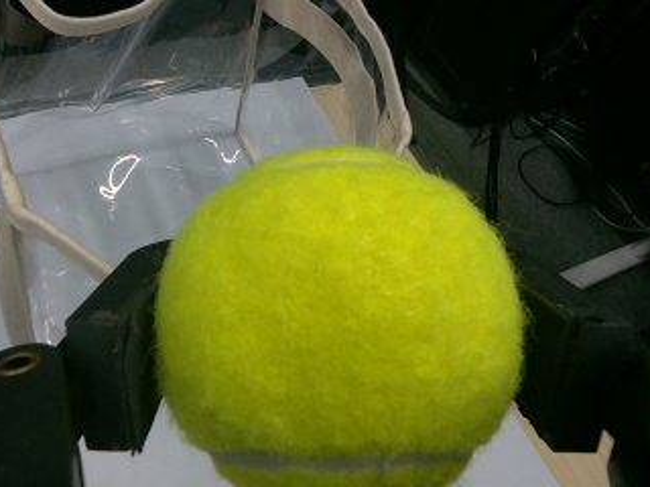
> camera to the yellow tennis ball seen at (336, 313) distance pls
The depth is 5.9cm.
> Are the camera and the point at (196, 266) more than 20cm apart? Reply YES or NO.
NO
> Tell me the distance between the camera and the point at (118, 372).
I'd say 6.4cm.
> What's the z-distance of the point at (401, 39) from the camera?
Roughly 134.5cm from the viewpoint.
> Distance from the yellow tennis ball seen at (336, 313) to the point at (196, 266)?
Around 2.2cm.
